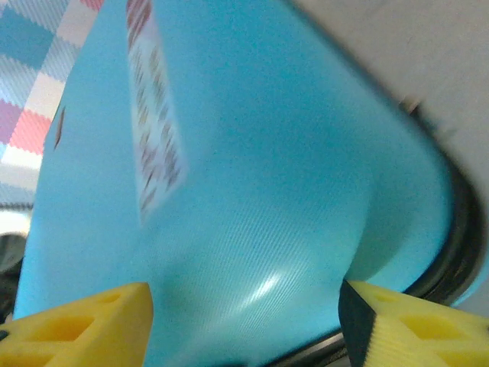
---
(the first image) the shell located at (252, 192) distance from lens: 3.8 in
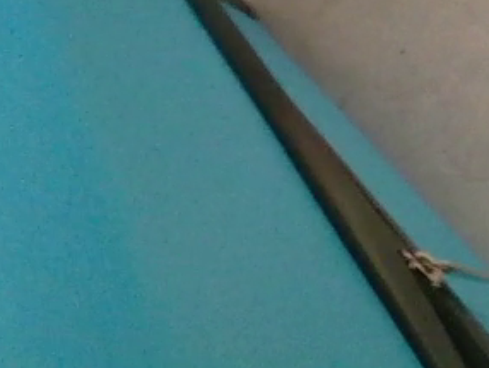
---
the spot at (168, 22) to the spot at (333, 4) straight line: 7.6 in
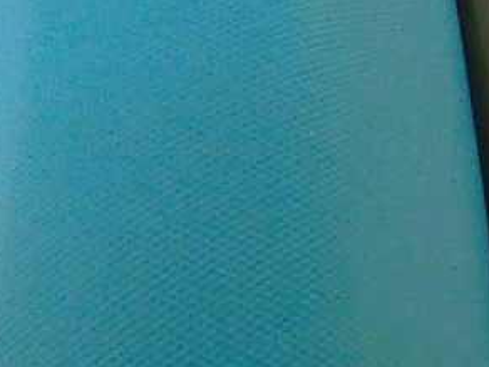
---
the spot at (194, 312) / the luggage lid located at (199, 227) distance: 0.4 in
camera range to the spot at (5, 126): 3.7 in
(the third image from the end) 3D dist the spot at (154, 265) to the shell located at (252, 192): 1.8 in
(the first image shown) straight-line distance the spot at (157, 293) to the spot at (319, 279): 2.3 in
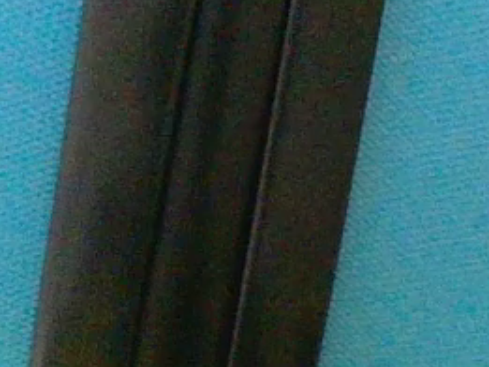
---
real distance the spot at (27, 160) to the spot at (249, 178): 1.1 in
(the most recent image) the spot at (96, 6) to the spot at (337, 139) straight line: 1.3 in
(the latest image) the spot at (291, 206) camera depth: 3.7 in
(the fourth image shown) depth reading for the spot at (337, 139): 3.7 in
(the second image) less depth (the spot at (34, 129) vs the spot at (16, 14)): the spot at (34, 129)
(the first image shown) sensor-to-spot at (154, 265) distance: 4.3 in
